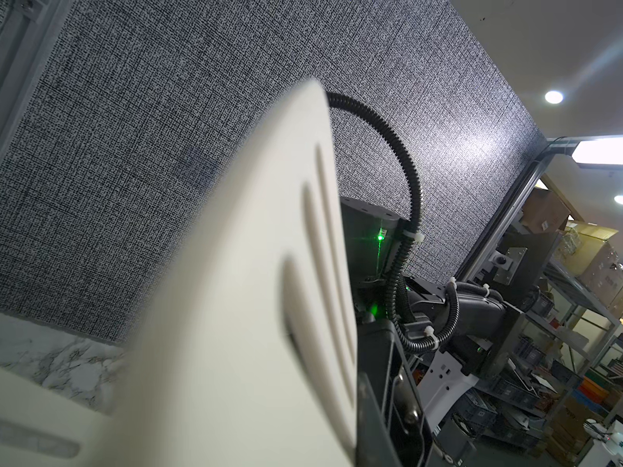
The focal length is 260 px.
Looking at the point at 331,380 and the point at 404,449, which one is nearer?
the point at 331,380

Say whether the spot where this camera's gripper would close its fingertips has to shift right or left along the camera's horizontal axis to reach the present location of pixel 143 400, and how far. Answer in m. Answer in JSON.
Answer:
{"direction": "left", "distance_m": 0.034}

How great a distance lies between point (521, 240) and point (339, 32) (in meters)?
0.724

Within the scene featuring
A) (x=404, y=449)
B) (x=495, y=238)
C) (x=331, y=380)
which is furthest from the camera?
(x=495, y=238)

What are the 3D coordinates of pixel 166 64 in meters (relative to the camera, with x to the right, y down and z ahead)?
(-0.256, -0.283, 0.508)

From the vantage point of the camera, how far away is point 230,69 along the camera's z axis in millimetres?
526

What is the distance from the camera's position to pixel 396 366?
128mm

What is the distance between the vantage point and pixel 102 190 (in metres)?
0.537

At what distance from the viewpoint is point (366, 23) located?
1.772ft

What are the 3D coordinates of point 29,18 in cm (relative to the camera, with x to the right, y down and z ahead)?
(-41.3, -29.8, 44.9)

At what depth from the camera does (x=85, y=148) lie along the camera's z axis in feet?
1.693

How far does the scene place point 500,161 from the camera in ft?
2.218

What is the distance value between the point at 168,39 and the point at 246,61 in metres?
0.131

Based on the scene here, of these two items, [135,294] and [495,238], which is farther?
[495,238]

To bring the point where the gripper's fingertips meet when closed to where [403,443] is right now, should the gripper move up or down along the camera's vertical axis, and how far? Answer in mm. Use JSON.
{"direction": "down", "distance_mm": 46}

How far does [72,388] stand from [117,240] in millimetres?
241

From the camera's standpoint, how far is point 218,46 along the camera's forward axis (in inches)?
20.27

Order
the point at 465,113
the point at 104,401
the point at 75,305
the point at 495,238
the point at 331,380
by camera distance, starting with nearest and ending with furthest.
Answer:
the point at 331,380
the point at 104,401
the point at 75,305
the point at 465,113
the point at 495,238

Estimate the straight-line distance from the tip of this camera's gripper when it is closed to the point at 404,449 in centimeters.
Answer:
6.8

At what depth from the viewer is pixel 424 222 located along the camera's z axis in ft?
2.214

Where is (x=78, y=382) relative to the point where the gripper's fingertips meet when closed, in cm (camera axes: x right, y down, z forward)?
(-37.5, 16.8, 36.1)

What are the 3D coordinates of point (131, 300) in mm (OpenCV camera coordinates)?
(-373, 134, 595)

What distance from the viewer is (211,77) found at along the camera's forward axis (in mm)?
524

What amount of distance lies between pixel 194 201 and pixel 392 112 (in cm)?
47.2

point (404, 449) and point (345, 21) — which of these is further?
point (345, 21)

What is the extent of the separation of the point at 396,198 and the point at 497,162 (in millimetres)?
316

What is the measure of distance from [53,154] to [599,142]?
44.61 inches
